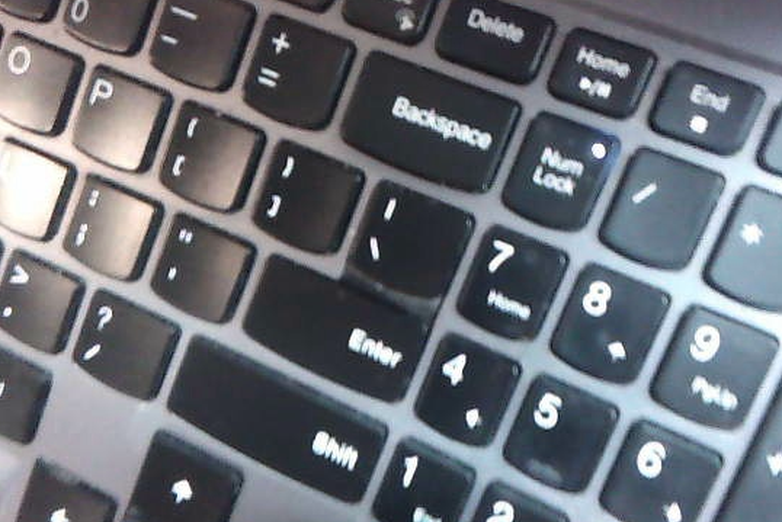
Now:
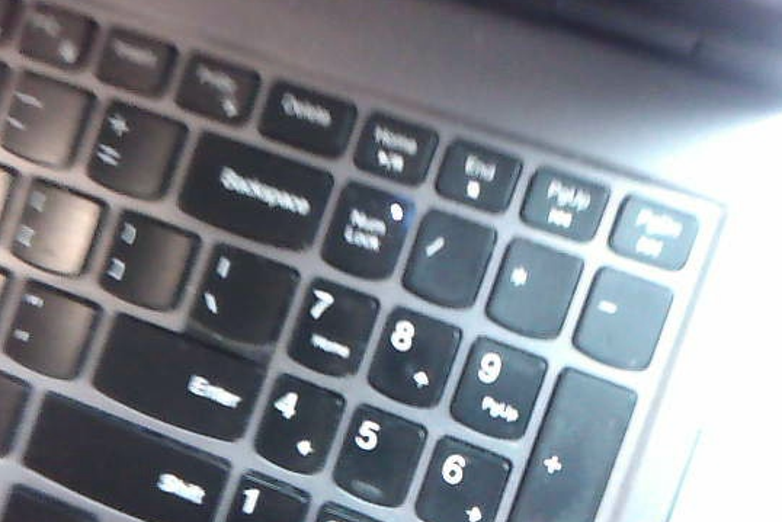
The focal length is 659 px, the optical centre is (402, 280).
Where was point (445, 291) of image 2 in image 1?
[653, 248]
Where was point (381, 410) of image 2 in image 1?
[565, 383]
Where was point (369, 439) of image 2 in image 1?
[549, 415]
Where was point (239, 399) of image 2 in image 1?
[400, 357]
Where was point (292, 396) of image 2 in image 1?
[461, 359]
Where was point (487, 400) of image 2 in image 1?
[699, 381]
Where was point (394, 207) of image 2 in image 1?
[595, 144]
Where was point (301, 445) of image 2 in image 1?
[469, 415]
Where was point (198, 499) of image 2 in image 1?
[351, 463]
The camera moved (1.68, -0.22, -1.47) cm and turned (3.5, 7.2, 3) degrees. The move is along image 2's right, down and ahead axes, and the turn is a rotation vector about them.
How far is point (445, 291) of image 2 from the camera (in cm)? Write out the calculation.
In image 1: (653, 248)
Lens distortion: small
Corrected for the turn = (653, 248) rotated by (-3.5, -7.2, -3) degrees = (561, 278)
Shift in x = 561 - 445 = 116 px
Pixels from centre = 561 - 402 = 159 px
Depth = (focal length · move right - pixels from centre · move ahead) / shift = (659 · 1.68 - 159 · (-1.47)) / 116 = (1107.12 - (-233.73)) / 116 = 1340.85 / 116 = 11.6 cm
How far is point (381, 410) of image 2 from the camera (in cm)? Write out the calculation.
In image 1: (565, 383)
Lens distortion: small
Corrected for the turn = (565, 383) rotated by (-3.5, -7.2, -3) degrees = (487, 415)
Shift in x = 487 - 381 = 106 px
Pixels from centre = 487 - 402 = 85 px
Depth = (focal length · move right - pixels from centre · move ahead) / shift = (659 · 1.68 - 85 · (-1.47)) / 106 = (1107.12 - (-124.95)) / 106 = 1232.07 / 106 = 11.6 cm
